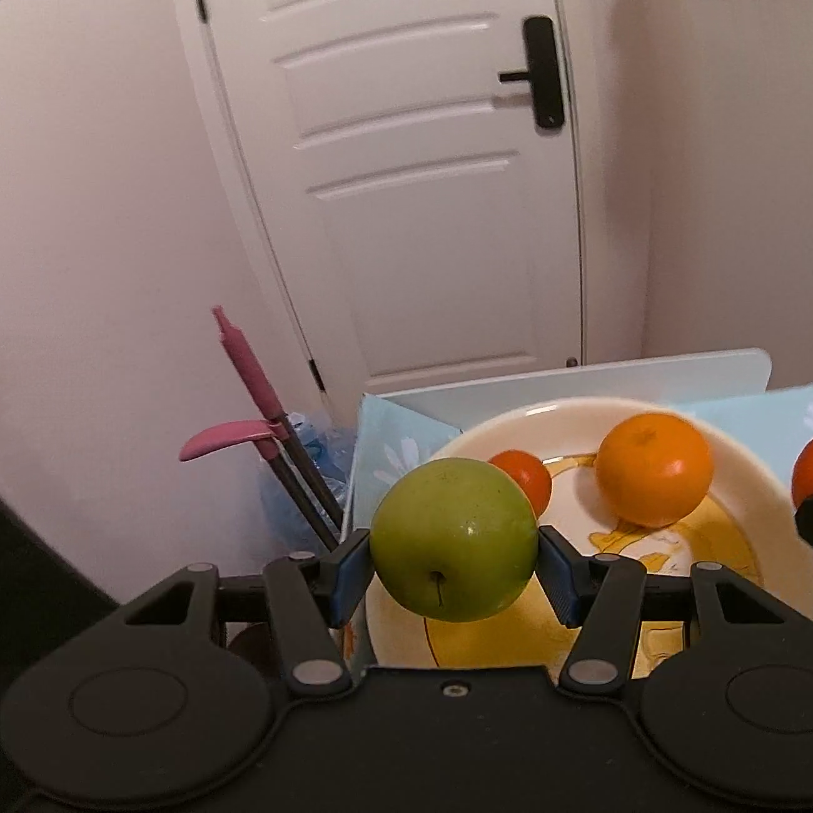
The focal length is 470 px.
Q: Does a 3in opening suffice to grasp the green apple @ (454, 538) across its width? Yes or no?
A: Yes.
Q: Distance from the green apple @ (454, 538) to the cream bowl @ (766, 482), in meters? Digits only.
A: 0.164
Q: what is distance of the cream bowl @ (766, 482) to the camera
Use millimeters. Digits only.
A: 188
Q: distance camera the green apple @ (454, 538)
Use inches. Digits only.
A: 4.8
